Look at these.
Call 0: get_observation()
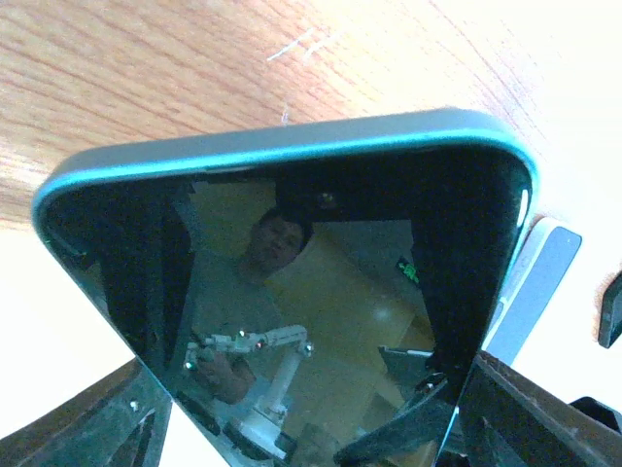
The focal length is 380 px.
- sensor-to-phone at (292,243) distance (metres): 0.064
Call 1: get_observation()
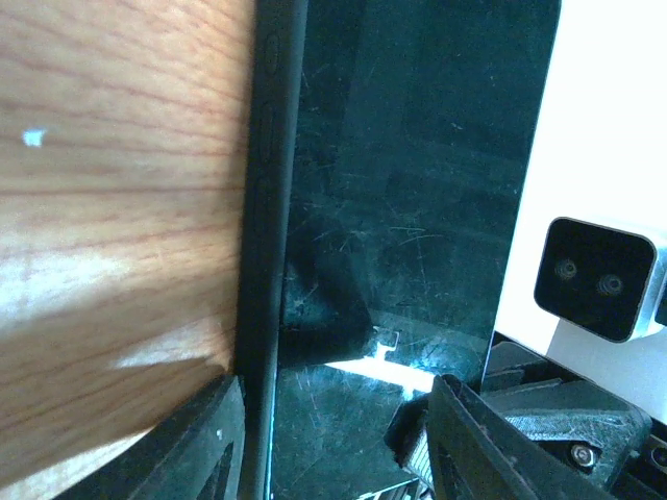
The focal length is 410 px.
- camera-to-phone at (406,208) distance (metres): 0.097
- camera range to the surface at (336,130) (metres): 0.082
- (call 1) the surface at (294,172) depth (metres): 0.080
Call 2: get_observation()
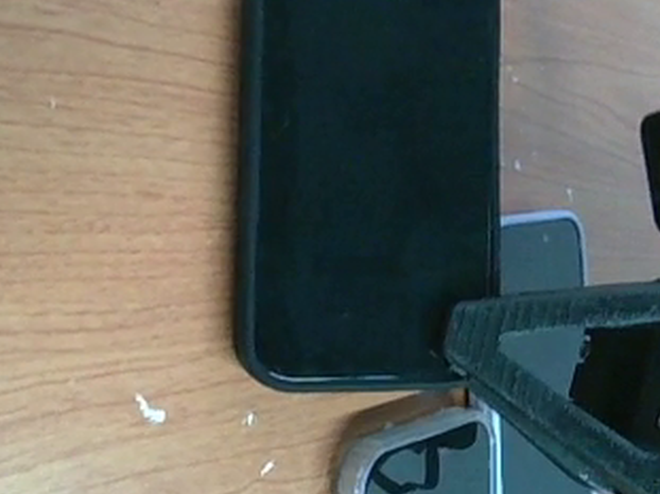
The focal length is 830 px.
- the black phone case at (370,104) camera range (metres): 0.235
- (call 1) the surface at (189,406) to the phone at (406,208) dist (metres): 0.063
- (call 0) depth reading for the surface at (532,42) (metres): 0.191
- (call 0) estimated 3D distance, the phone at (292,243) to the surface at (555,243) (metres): 0.292
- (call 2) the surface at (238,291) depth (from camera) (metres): 0.218
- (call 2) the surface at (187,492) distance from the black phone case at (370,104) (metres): 0.116
